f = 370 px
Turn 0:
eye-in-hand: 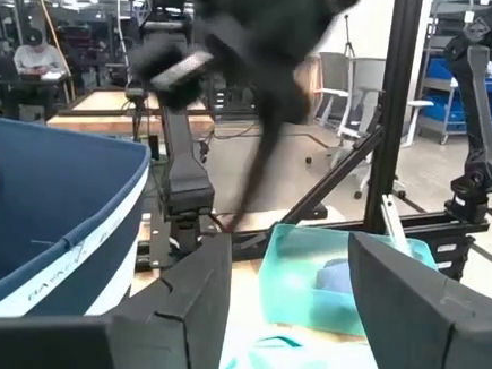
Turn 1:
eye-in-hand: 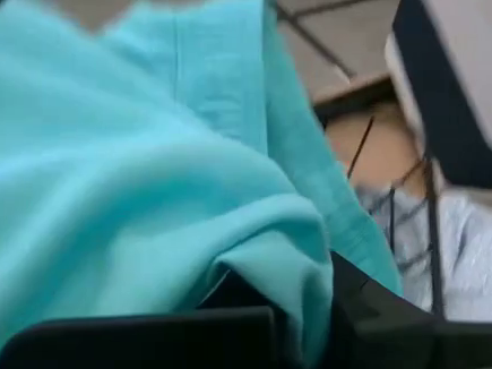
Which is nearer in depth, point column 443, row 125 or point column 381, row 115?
point column 443, row 125

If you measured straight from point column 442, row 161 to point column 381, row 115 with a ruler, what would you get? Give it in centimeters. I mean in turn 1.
10 centimeters

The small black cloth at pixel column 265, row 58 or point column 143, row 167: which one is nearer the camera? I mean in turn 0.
the small black cloth at pixel column 265, row 58

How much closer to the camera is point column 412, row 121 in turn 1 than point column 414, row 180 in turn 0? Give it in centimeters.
296 centimeters

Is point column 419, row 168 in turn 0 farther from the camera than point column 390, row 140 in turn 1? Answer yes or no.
yes

